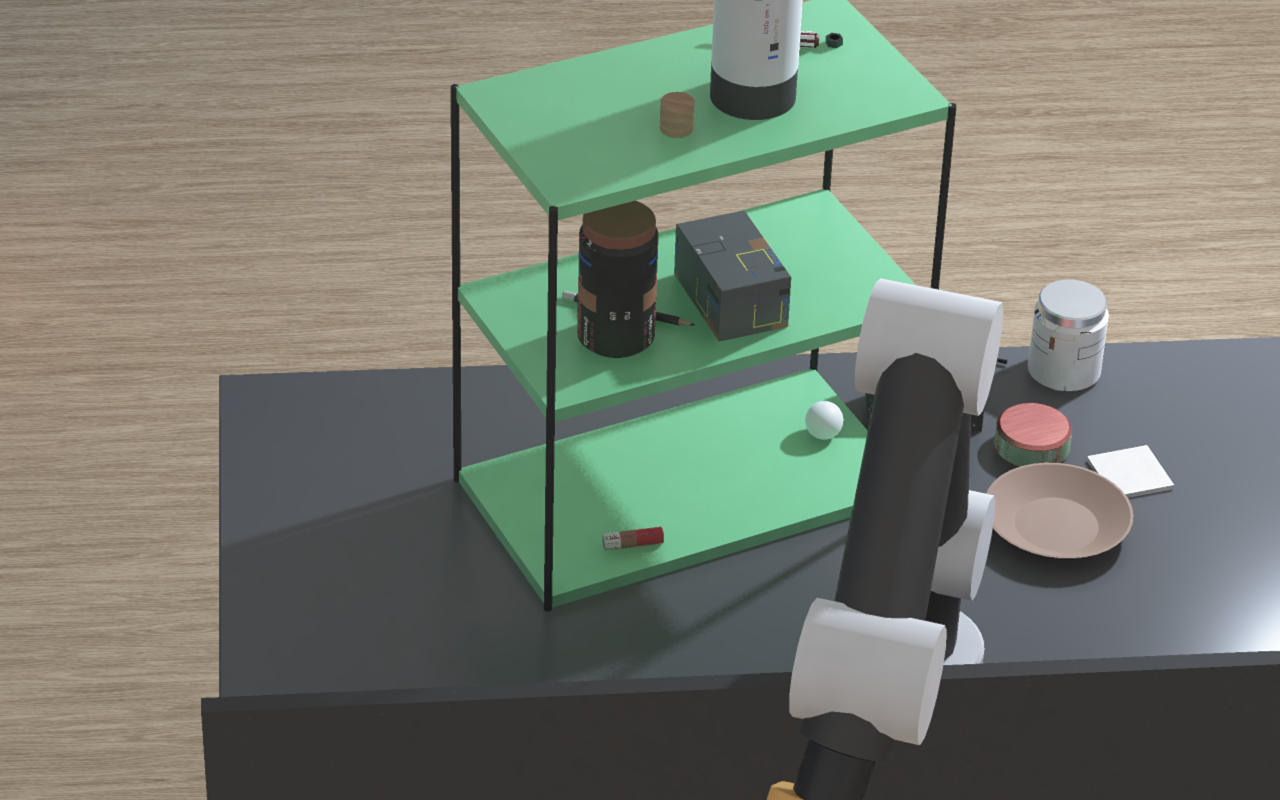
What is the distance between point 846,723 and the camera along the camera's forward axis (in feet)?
10.24

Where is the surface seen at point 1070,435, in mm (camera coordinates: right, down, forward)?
(482, 40, 3960)

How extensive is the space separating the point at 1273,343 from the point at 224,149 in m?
2.01

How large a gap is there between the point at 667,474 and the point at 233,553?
1.596ft

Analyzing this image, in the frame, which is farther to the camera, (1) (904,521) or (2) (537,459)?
(2) (537,459)

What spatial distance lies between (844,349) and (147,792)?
1.32 meters

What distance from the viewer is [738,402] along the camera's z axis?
4.02 meters

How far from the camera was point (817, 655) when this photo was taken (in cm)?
311.2

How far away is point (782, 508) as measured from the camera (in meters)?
3.87

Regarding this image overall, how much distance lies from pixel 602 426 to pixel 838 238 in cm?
36.7

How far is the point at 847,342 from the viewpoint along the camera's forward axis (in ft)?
17.08

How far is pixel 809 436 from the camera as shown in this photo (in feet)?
13.03

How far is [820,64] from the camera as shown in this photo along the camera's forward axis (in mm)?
3651

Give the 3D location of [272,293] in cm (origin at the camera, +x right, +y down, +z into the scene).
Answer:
(-54.7, -15.9, 526.5)

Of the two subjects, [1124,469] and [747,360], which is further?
[1124,469]

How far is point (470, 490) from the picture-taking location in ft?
12.75

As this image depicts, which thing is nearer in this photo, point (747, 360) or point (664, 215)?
point (747, 360)
